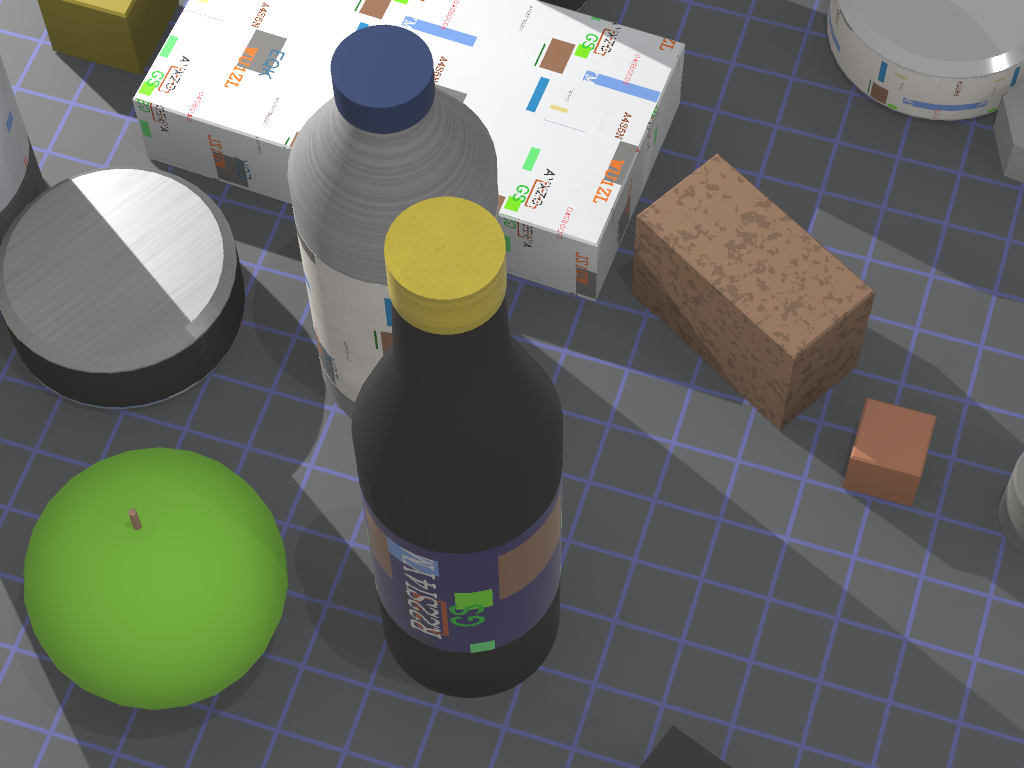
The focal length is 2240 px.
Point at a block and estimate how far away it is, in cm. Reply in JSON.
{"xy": [889, 452], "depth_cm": 75.4}
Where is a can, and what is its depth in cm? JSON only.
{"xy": [121, 287], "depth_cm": 77.6}
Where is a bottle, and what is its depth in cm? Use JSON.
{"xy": [460, 463], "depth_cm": 60.4}
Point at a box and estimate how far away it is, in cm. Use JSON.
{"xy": [501, 58], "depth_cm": 81.7}
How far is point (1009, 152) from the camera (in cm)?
82.5
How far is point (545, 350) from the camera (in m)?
0.802
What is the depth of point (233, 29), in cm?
82.5
